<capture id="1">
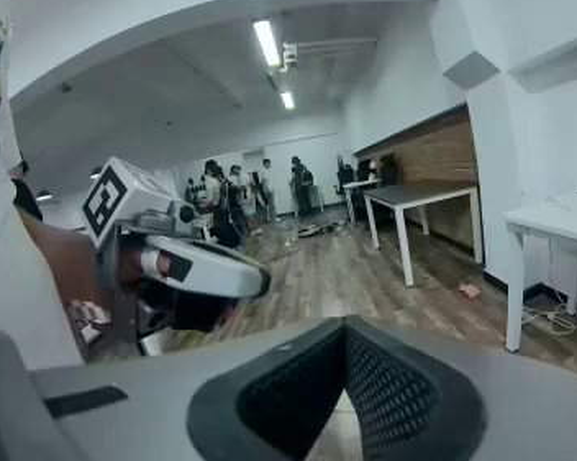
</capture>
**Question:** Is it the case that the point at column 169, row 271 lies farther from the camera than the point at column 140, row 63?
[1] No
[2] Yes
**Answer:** 1

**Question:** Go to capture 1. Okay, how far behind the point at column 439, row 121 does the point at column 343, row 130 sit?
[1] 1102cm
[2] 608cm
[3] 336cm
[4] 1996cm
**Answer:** 3

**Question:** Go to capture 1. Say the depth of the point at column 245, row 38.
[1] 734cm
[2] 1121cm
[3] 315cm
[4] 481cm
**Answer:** 3

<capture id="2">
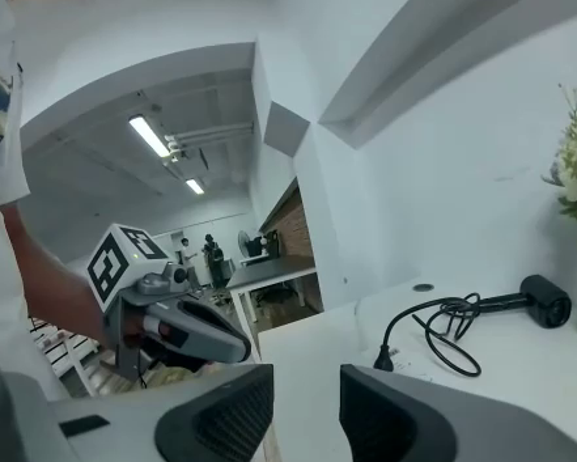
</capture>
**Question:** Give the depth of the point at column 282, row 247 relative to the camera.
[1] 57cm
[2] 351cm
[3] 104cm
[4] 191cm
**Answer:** 2

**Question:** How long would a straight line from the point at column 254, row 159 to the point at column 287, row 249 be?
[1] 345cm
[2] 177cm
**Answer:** 2

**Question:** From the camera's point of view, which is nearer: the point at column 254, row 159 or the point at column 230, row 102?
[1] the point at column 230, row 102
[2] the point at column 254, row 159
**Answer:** 1

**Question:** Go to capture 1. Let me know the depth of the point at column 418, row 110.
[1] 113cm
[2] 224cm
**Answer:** 2

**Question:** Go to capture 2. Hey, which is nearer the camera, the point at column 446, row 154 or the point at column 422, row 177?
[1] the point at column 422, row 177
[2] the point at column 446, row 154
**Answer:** 2

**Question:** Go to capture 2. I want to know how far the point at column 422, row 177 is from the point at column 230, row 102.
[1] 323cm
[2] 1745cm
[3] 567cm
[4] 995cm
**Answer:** 1

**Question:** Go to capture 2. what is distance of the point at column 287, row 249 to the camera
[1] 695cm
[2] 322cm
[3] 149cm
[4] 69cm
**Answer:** 2

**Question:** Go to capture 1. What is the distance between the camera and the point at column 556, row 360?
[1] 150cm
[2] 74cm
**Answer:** 2

